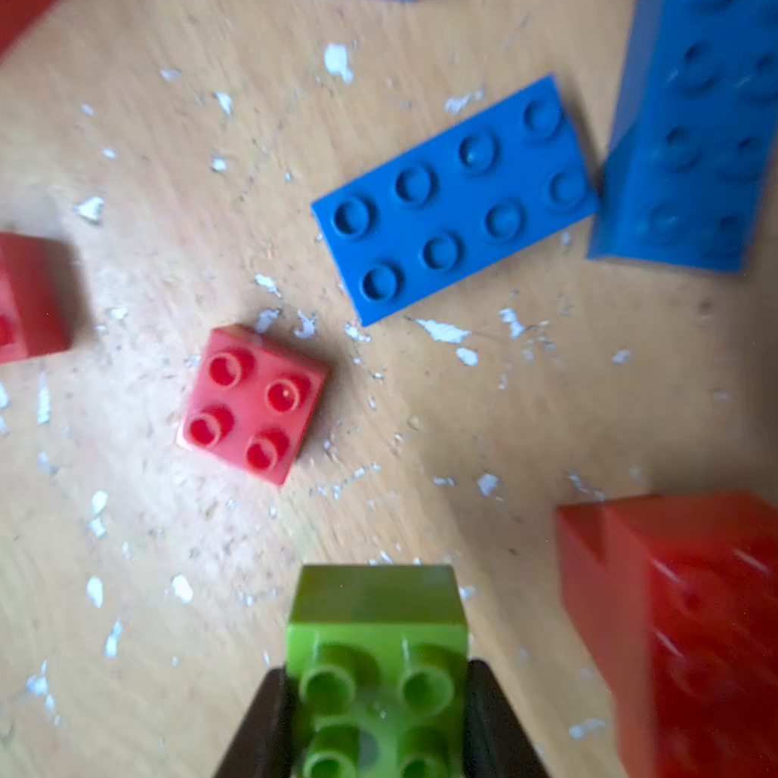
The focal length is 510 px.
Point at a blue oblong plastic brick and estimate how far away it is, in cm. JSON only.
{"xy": [480, 192], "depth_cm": 12.2}
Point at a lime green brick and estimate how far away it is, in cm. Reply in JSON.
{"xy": [378, 621], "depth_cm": 8.1}
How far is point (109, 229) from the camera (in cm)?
14.7
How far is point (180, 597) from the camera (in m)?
0.17
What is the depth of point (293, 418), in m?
0.13
